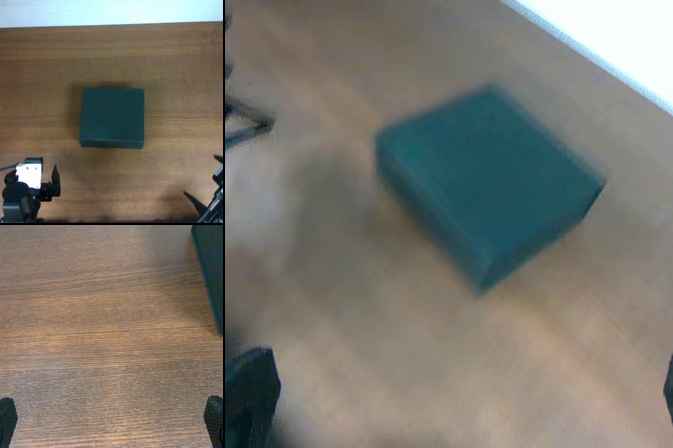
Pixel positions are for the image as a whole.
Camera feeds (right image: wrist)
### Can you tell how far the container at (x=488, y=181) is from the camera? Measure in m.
Approximately 0.431 m.

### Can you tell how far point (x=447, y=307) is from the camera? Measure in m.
Approximately 0.439 m.

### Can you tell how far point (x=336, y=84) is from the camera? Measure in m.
Approximately 0.625 m.

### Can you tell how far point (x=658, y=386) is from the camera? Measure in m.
Approximately 0.408 m.

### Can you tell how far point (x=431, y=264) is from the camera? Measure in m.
Approximately 0.467 m.

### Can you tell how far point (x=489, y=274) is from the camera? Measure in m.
Approximately 0.409 m.

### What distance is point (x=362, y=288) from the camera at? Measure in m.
Roughly 0.444 m from the viewpoint.

